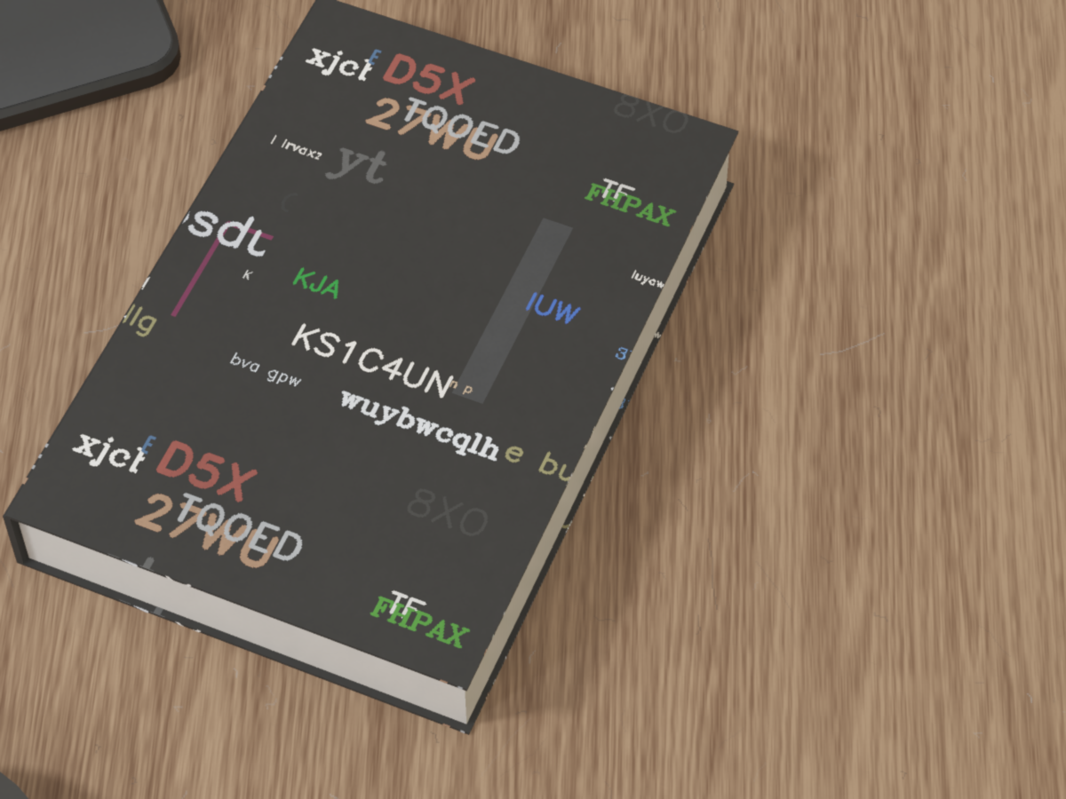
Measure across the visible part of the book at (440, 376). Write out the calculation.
True size ≈ 12.2 cm
Edges: (167, 245), (603, 455)
Size in pixels = √((603 − 167)² + (455 − 245)²) = 484 px
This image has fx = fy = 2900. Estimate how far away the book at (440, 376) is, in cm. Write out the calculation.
Depth = focal length × true size / size in pixels = 2900 × 12.2 / 484 = 73.1 cm
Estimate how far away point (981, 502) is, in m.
0.717
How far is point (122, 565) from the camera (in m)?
0.690
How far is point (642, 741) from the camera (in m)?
0.682
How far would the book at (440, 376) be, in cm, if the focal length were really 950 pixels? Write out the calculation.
Depth = focal length × true size / size in pixels = 950 × 12.2 / 484 = 23.9 cm
